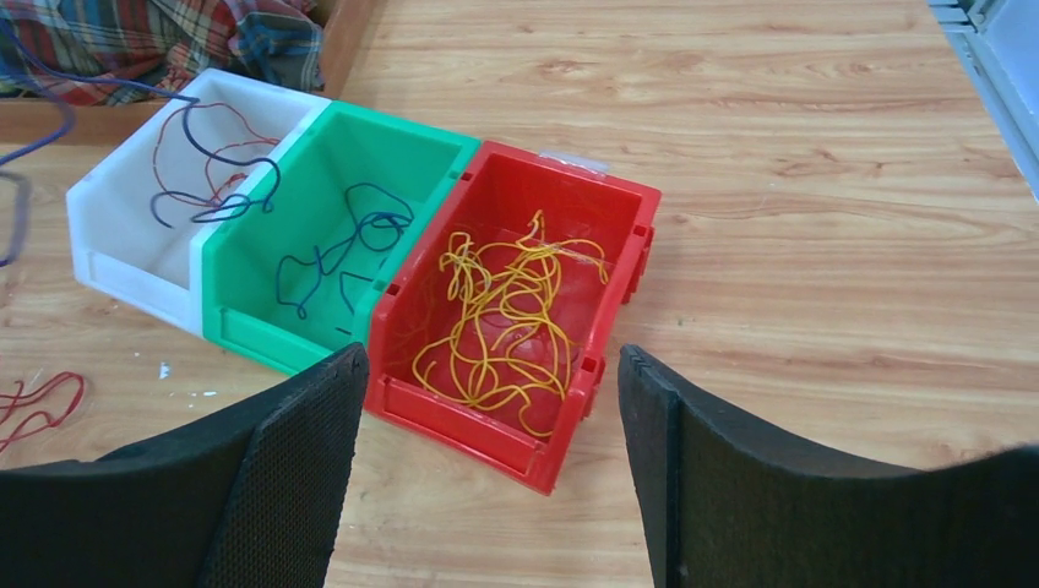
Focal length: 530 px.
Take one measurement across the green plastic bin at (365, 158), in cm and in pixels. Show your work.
Physical size: about 18.2 cm
Edges: (250, 356), (387, 115)
Apparent size = sqrt((387 - 250)^2 + (356 - 115)^2) = 277 px
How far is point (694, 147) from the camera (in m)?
0.437
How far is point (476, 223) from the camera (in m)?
0.345
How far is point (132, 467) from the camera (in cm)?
6.4
